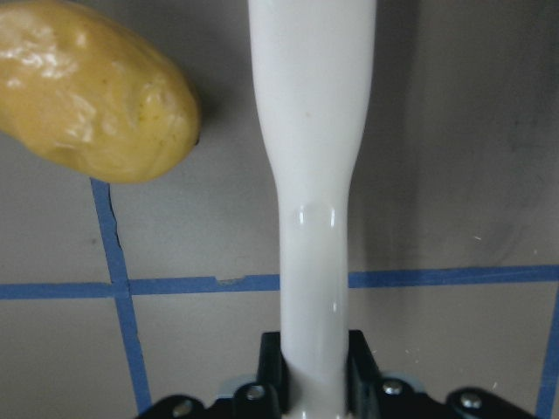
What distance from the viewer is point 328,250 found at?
0.415 feet

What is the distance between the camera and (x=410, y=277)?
0.219 metres

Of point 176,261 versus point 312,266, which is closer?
point 312,266

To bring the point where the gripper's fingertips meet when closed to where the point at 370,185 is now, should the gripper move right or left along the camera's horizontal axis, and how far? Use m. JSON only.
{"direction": "right", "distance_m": 0.033}

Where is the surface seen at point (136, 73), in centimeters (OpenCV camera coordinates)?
(-5.2, -4.9, 14.5)

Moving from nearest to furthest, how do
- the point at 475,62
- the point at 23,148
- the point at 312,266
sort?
the point at 312,266
the point at 475,62
the point at 23,148

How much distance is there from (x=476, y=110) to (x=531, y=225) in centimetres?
6.8

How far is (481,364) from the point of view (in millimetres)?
234

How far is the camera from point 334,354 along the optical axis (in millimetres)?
130

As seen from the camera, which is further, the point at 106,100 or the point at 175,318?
the point at 175,318

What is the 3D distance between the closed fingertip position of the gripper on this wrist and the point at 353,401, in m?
0.027

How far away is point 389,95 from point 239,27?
0.075 m

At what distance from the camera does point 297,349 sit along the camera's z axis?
0.427 feet

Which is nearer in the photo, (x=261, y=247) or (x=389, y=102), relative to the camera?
(x=389, y=102)

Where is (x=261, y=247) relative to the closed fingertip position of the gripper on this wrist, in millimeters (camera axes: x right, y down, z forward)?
(-22, -38, 57)

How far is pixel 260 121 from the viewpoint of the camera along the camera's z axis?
0.432ft

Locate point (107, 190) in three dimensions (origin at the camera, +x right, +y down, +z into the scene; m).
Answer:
(-0.090, -0.011, 0.211)

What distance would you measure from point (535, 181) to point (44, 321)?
0.279 m

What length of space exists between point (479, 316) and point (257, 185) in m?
0.143

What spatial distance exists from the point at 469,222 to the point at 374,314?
7.1 centimetres

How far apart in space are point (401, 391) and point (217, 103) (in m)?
0.146

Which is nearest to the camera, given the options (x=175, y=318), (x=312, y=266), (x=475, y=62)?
(x=312, y=266)

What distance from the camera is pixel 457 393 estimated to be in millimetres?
109

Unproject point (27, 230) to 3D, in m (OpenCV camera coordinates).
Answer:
(-0.138, 0.011, 0.220)

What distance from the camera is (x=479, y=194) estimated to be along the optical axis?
0.666 feet

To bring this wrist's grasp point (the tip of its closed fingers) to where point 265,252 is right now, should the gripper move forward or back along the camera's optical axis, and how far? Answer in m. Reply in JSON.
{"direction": "forward", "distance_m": 0.057}

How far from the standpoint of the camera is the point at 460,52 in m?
0.183
